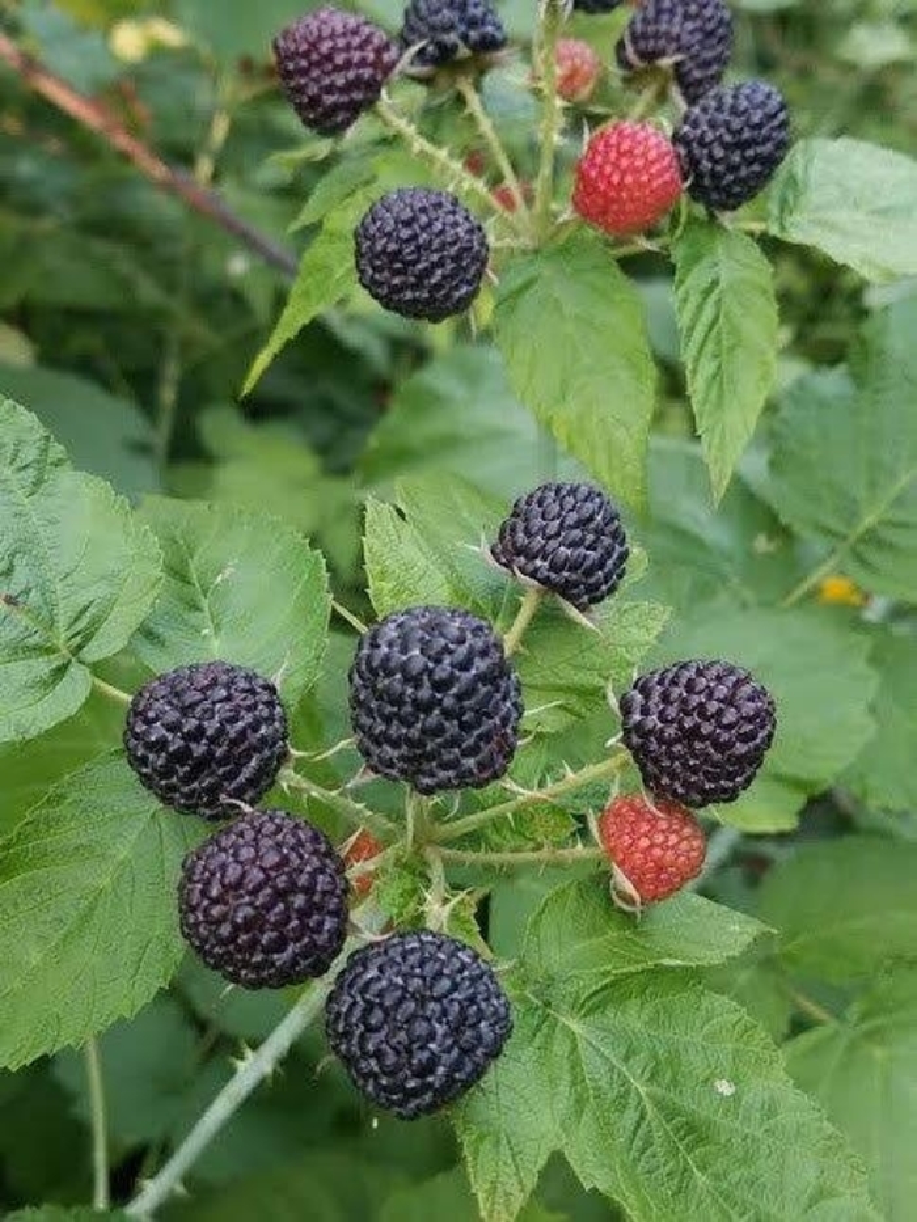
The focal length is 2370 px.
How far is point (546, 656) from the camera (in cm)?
23.5
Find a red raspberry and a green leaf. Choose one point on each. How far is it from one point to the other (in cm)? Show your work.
Red raspberry: pixel (626, 178), depth: about 25.4 cm
Green leaf: pixel (725, 337), depth: about 25.5 cm
Difference across the image: about 2.0 cm
Depth difference = 25.5 - 25.4 = 0.1 cm
Straight-line distance = sqrt(difference across the image^2 + depth difference^2) = sqrt(2.0^2 + 0.1^2) = 2.0 cm
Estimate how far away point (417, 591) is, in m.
0.233
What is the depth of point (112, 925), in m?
0.223
